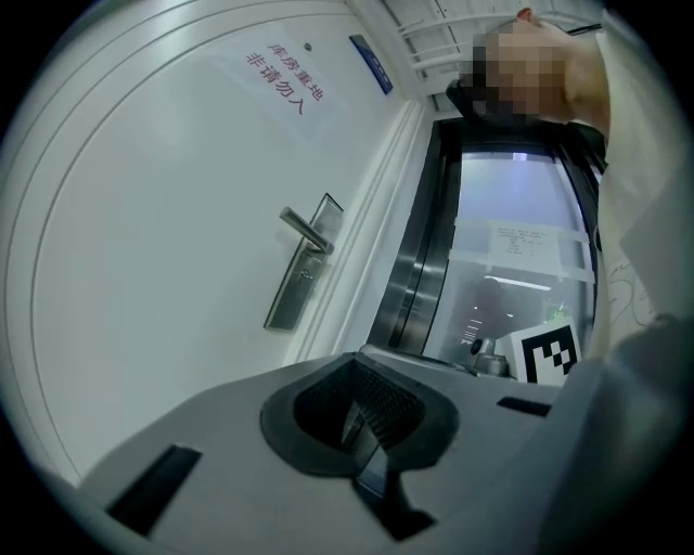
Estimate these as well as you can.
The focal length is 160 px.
Relative to the camera, point (390, 283) sits at a depth of 61.6 centimeters.
Of point (439, 137) and point (292, 258), the shallower in depth is point (292, 258).
Weighing point (232, 341) against point (278, 326) for camera distance, the nearer is point (232, 341).
The distance between the camera and point (316, 183) comes out to 34.1 centimeters.
The direct distance between point (390, 283) and point (232, 341) works out to 53.1 centimeters.
The camera sees point (440, 285) at a depth of 63.4 centimeters.
The straight-line distance between point (316, 183) and point (439, 137) is 108.5 centimeters.
